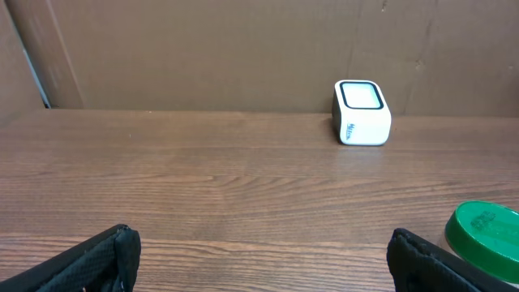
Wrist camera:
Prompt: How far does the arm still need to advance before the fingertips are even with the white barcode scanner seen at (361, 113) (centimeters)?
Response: Roughly 37.9 centimeters ahead of the tips.

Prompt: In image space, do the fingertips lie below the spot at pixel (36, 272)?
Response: No.

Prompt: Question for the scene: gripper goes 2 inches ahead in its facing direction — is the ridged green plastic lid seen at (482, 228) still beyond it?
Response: Yes

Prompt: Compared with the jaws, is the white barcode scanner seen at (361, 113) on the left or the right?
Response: Going by the photo, right.

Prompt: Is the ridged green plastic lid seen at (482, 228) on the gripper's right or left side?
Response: Looks like right.

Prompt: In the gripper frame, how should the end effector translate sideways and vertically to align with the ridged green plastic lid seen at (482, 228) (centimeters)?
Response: You'd move 18.2 centimeters right and 8.1 centimeters down.

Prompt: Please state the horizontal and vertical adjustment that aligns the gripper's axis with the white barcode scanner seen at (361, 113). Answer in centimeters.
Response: Go 18.1 centimeters right and 8.2 centimeters down.

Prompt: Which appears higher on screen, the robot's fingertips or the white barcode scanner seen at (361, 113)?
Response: In the image, the white barcode scanner seen at (361, 113) appears higher than the robot's fingertips.

